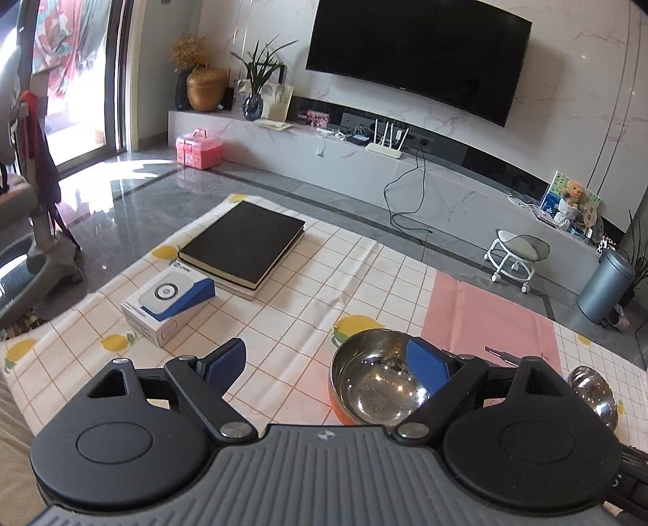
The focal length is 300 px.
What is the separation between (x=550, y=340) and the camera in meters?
0.451

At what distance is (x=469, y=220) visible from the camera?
1.504 meters

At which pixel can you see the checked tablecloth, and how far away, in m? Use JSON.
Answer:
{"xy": [308, 291], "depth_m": 0.451}

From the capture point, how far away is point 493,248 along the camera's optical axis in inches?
55.13

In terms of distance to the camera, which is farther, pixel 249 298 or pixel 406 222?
pixel 406 222

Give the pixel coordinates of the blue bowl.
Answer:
(593, 391)

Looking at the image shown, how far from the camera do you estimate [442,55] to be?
120.3cm

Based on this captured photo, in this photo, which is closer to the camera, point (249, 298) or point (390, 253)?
point (249, 298)

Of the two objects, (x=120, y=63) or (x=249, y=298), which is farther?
(x=120, y=63)

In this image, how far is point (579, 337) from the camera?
47.3 cm

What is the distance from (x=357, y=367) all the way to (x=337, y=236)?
33.3 centimetres

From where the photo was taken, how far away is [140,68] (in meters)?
1.526

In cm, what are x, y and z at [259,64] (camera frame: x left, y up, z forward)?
(41.7, 132.1, 158.1)

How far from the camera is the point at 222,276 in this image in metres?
0.425

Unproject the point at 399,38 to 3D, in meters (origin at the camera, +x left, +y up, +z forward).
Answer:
(-0.398, 1.245, 1.235)

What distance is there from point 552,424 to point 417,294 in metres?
0.452

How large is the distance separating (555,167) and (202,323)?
75.78 inches

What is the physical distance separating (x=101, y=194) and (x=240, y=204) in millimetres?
1419

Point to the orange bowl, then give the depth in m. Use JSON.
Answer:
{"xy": [373, 389], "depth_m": 0.298}

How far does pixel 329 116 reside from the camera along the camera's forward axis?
174.0 cm

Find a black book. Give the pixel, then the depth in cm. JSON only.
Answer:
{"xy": [243, 247], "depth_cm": 46.7}
